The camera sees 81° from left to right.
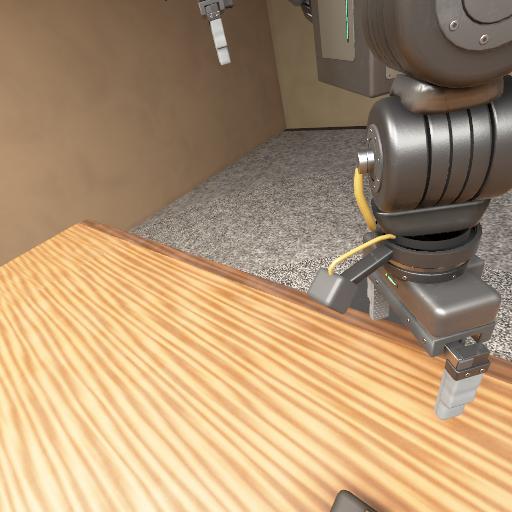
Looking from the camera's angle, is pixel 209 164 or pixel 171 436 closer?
pixel 171 436

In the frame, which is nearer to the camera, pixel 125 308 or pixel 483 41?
pixel 483 41

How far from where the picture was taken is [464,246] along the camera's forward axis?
19.7 centimetres

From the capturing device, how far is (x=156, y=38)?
279.9 centimetres

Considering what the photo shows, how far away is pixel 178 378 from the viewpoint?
45.9 centimetres

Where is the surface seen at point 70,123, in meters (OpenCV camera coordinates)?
(-1.489, -1.064, 2.421)

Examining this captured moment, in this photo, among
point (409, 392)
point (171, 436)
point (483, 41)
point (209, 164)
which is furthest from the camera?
point (209, 164)

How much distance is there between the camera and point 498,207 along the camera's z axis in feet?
6.524

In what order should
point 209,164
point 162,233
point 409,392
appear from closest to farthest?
point 409,392, point 162,233, point 209,164

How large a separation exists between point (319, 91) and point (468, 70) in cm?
445.5

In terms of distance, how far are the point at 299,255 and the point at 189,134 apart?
2086 millimetres

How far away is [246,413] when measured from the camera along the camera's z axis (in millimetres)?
392

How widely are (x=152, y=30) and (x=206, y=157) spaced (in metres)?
1.257

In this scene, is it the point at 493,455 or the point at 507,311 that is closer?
the point at 493,455

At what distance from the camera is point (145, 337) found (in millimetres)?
543

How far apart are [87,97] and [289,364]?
9.463 ft

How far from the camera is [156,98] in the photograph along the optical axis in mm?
2926

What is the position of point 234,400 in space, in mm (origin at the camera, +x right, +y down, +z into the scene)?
(-29, 197, 410)

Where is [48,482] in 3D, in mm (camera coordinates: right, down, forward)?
(-262, 286, 380)

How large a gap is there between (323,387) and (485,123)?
1.124ft

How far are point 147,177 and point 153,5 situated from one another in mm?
1508

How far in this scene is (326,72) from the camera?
31.00 inches

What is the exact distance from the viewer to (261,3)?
3.684 m
